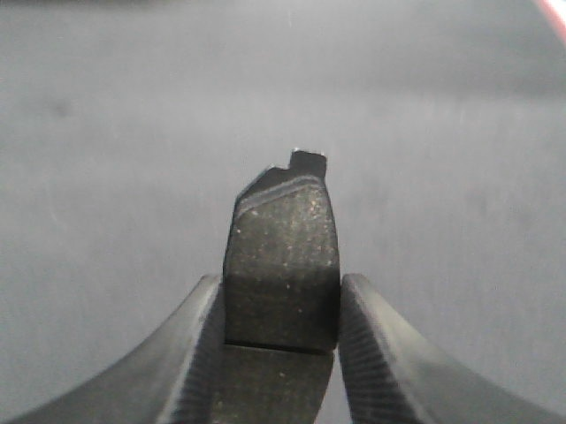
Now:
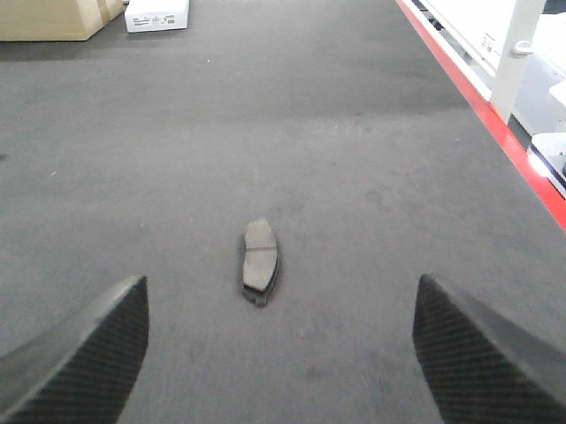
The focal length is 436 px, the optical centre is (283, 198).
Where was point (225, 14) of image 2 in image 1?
out of view
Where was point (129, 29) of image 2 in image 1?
out of view
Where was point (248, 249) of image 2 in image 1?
hidden
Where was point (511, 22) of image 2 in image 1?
out of view
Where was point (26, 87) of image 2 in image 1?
[100, 33]
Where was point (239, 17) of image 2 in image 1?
out of view
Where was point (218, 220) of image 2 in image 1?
hidden
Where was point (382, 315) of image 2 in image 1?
[480, 356]
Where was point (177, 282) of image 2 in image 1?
hidden
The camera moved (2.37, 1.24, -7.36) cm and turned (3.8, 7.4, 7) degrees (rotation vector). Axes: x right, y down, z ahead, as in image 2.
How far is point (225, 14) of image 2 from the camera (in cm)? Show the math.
Same point in image 1: out of view, so can't triangulate
Depth by eye: about 114.9 cm
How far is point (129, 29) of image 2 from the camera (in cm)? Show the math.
Same point in image 1: out of view, so can't triangulate
Depth by eye: about 104.9 cm
